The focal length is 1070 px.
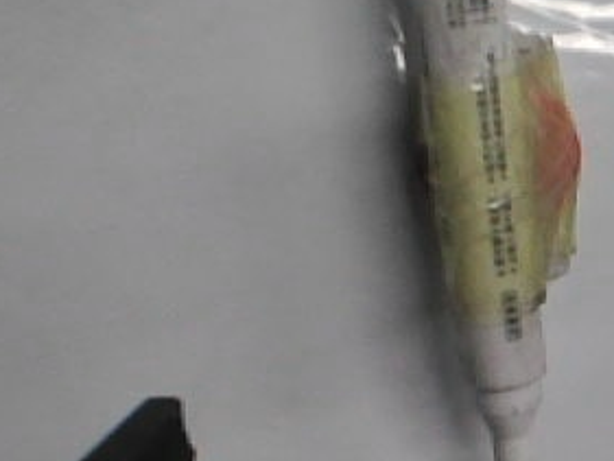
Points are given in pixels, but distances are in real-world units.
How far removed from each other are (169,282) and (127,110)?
0.034 metres

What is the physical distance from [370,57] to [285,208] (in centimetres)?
3.3

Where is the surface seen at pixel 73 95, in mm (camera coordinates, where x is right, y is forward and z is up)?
(-42, 203, 25)

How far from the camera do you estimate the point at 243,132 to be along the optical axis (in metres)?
0.204

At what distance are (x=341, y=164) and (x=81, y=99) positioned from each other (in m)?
0.049

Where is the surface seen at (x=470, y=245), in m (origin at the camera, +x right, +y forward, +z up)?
(0.028, 0.186, -0.003)

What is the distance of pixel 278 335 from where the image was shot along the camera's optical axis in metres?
0.215

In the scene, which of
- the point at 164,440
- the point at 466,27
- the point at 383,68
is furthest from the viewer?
the point at 383,68

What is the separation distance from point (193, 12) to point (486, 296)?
74mm

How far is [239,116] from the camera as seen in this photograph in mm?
203

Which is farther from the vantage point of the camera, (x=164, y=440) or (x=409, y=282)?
(x=409, y=282)

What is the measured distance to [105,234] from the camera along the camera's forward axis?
0.210 m

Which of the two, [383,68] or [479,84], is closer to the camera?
[479,84]

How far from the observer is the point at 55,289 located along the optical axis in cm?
21.3

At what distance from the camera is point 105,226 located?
0.687ft

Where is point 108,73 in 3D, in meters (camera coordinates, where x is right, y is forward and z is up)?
(-0.036, 0.201, 0.029)

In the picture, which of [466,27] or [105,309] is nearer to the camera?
[466,27]

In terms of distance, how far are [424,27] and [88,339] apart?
90 mm

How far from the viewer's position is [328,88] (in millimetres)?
201

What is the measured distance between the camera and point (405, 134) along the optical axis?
0.204 meters

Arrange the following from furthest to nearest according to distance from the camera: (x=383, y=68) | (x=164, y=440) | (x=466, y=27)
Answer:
(x=383, y=68) → (x=466, y=27) → (x=164, y=440)

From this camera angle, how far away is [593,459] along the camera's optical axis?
0.221 meters
